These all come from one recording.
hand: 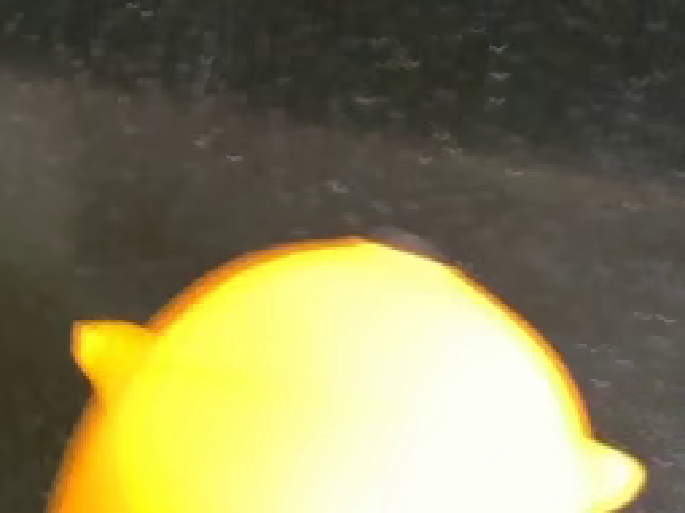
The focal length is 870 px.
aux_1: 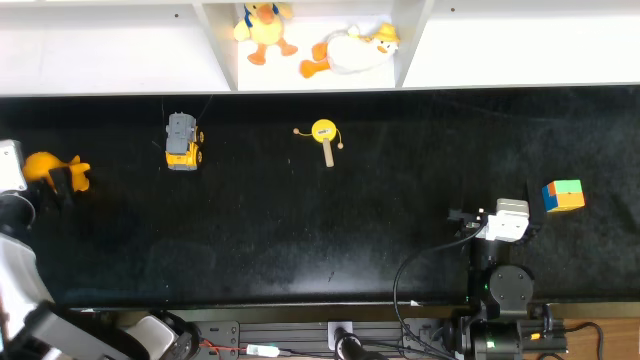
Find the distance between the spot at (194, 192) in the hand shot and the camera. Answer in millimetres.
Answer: About 240 mm
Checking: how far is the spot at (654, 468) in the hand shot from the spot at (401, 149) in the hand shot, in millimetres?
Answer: About 104 mm
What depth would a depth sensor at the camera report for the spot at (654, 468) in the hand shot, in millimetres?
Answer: About 215 mm
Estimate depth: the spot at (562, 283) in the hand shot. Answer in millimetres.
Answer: About 232 mm
